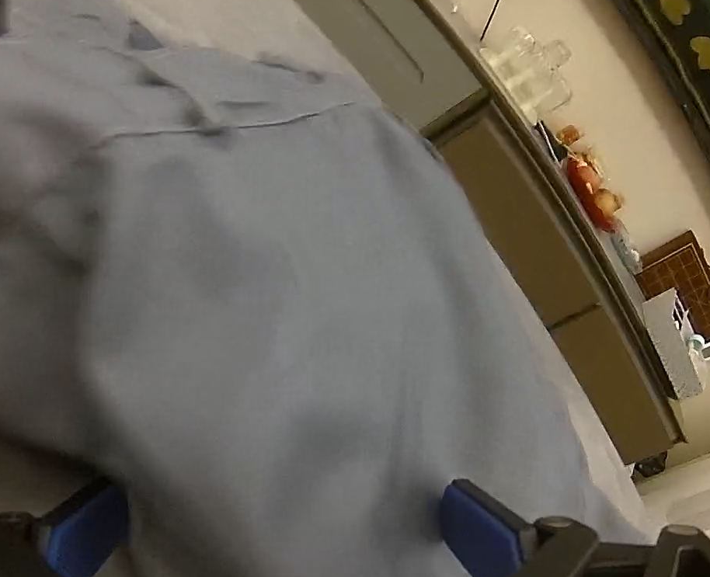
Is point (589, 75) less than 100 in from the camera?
yes
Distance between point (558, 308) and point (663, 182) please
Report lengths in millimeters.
557 mm
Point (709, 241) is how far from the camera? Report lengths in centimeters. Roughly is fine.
158 cm
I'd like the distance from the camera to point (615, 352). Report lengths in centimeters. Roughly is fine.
145 cm
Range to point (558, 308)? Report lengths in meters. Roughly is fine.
1.45 m
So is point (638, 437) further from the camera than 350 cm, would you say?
no
